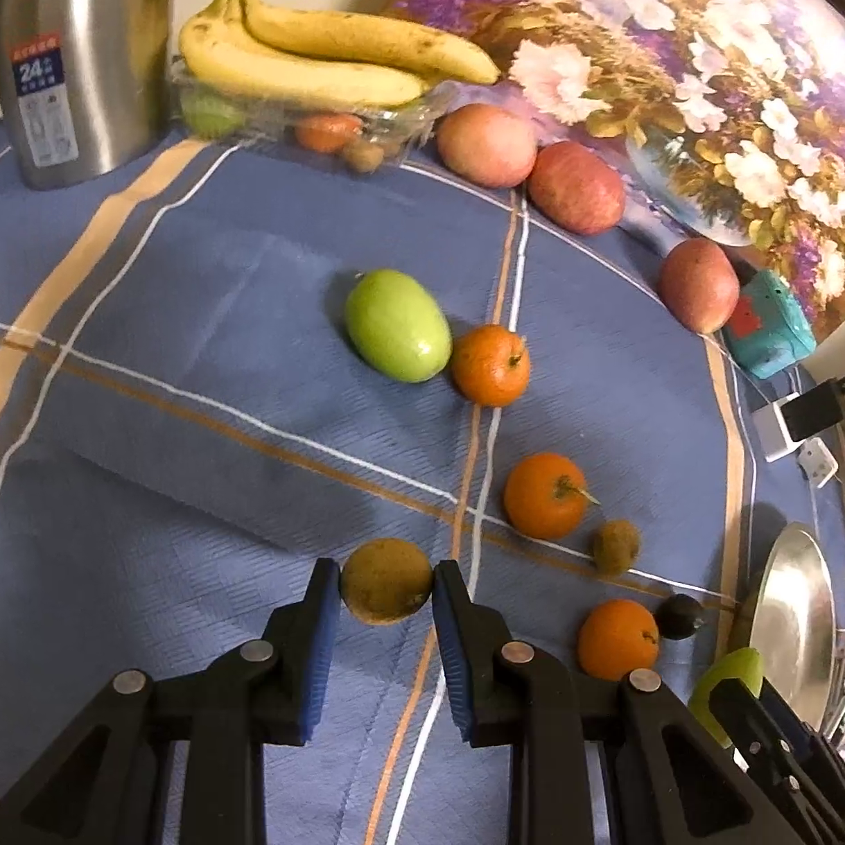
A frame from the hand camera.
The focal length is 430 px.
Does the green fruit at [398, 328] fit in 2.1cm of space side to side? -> No
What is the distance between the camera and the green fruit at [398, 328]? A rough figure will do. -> It's about 16cm away.
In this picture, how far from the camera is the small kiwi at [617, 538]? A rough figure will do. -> Maybe 17cm.
